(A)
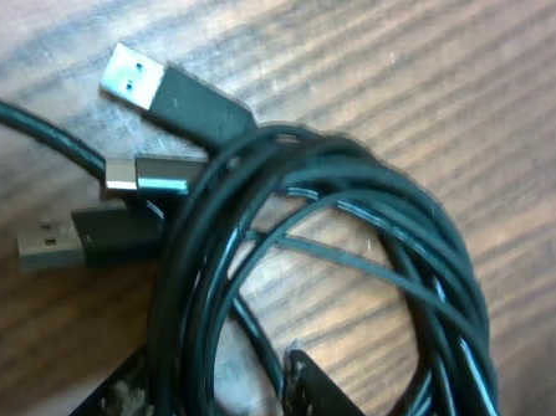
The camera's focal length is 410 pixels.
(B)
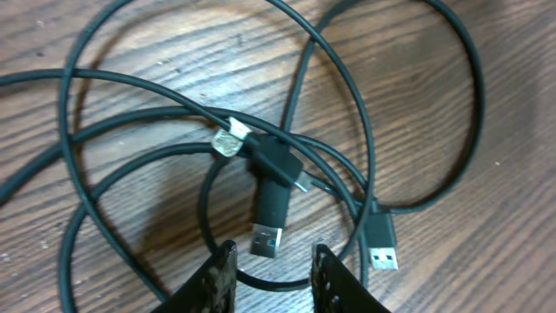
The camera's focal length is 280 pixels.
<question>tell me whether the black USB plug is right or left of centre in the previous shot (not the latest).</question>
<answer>left</answer>
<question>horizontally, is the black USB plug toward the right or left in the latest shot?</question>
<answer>right</answer>
